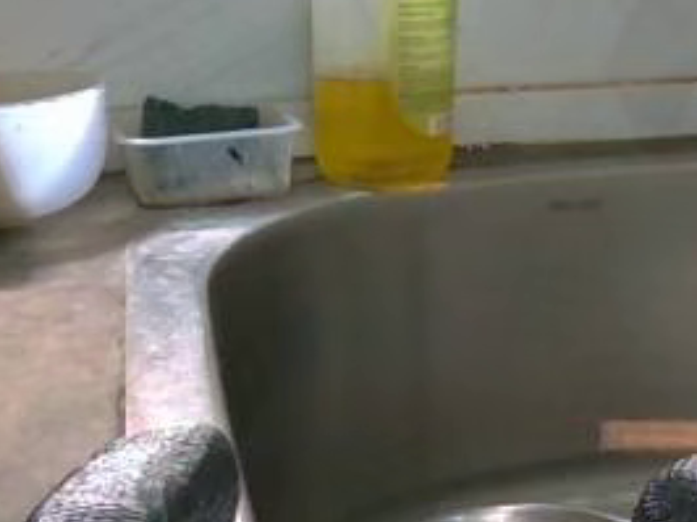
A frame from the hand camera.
What is the depth value of the spot at pixel (82, 137)?
(A) 486 mm
(B) 1059 mm
(C) 2308 mm
(D) 223 mm
A
Tell me the distance between the spot at pixel (391, 100) and the spot at pixel (491, 216).
(A) 79 mm
(B) 222 mm
(C) 157 mm
(D) 111 mm
A
What is the true 3D distance from the spot at pixel (6, 158) to the spot at pixel (336, 360)?
(A) 170 mm
(B) 113 mm
(C) 75 mm
A
Looking at this photo, what's the depth of the spot at pixel (527, 289)?
(A) 1255 mm
(B) 835 mm
(C) 555 mm
(D) 369 mm
C
Can you tell me which is farther away, the spot at pixel (491, 216) or the spot at pixel (6, 158)?
(A) the spot at pixel (491, 216)
(B) the spot at pixel (6, 158)
A
